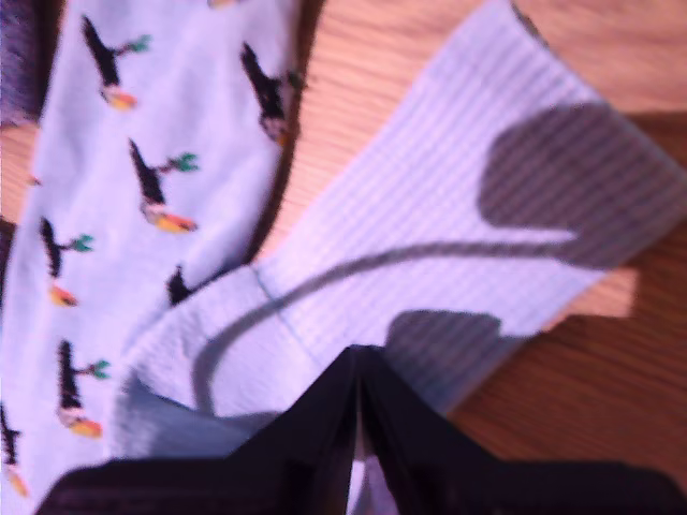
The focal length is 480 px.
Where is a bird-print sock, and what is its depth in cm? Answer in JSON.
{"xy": [505, 188], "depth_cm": 12.2}
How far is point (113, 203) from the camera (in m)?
0.146
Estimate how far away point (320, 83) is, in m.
0.140
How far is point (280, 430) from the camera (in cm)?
8.7
